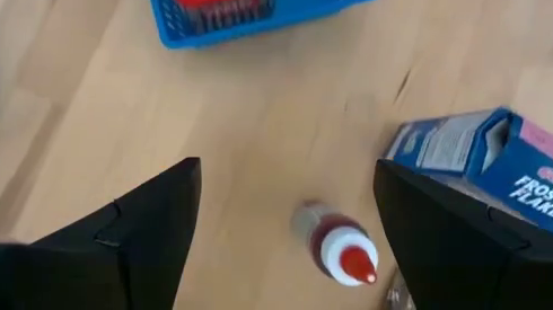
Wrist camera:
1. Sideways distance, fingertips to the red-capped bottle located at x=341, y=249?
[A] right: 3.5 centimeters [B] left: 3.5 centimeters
A
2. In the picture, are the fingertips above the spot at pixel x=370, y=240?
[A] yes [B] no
A
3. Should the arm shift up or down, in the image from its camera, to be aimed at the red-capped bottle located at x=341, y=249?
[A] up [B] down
B
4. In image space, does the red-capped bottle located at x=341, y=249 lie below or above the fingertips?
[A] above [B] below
B
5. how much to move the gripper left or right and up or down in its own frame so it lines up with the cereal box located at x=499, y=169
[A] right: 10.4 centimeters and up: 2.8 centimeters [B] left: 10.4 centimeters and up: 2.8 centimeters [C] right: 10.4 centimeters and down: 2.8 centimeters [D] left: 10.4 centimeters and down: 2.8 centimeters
C
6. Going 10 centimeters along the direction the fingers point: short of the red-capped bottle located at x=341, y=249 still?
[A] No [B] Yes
A
